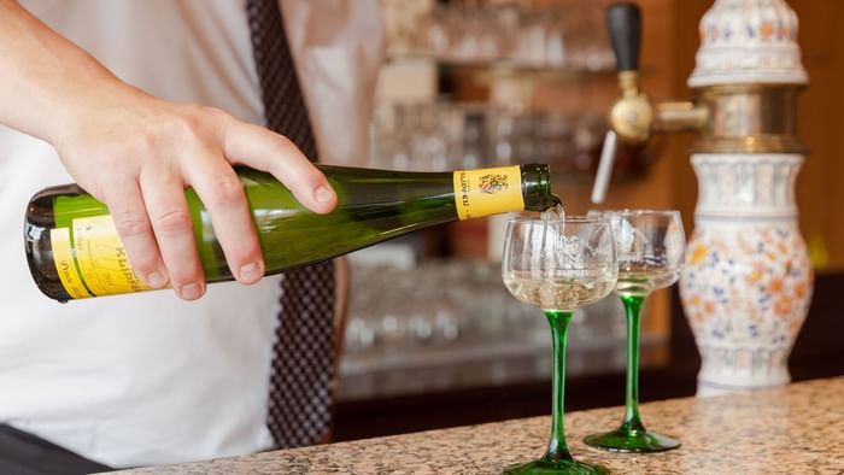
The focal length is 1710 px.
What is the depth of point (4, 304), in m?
1.33
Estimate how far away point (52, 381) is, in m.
1.34
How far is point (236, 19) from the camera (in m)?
1.48
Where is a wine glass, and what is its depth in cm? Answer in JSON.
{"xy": [634, 285], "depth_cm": 118.0}
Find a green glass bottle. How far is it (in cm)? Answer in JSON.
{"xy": [277, 220], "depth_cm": 116.1}
